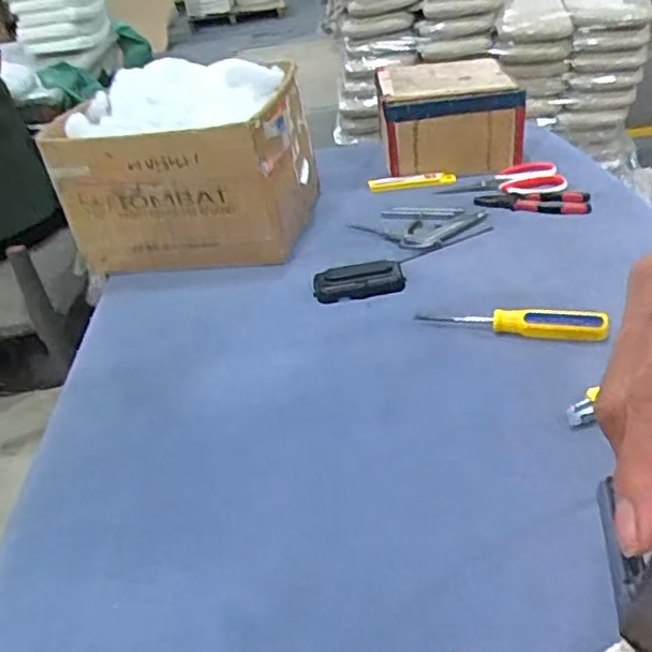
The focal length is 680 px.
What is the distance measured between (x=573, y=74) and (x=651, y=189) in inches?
21.43

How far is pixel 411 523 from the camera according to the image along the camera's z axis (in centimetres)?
53.2

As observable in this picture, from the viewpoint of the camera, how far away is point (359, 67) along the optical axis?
1.921 metres

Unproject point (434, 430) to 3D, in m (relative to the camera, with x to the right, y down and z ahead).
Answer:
(0.101, 0.097, 0.622)

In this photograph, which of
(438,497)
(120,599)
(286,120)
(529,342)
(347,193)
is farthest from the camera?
(347,193)

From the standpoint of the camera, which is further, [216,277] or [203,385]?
[216,277]

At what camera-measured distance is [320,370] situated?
0.723 meters

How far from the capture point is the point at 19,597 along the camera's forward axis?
0.523 m

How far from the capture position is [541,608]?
1.529ft

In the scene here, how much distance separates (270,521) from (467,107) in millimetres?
733

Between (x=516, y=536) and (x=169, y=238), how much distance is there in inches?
23.30

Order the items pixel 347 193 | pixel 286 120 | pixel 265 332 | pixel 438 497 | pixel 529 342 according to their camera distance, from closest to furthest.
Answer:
1. pixel 438 497
2. pixel 529 342
3. pixel 265 332
4. pixel 286 120
5. pixel 347 193

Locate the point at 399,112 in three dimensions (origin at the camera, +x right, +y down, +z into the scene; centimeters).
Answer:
(11.0, -32.0, 101.1)

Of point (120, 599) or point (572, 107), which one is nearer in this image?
point (120, 599)

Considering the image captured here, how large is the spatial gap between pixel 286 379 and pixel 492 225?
388mm

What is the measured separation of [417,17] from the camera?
179.1 cm

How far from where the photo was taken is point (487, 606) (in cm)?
46.7

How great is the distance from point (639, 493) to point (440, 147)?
3.147 ft

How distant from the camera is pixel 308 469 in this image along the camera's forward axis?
602mm

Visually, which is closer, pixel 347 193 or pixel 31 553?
pixel 31 553

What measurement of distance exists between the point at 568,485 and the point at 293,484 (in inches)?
9.02

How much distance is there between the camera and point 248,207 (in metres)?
0.861

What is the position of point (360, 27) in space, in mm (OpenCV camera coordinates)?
(97, -828, 1875)
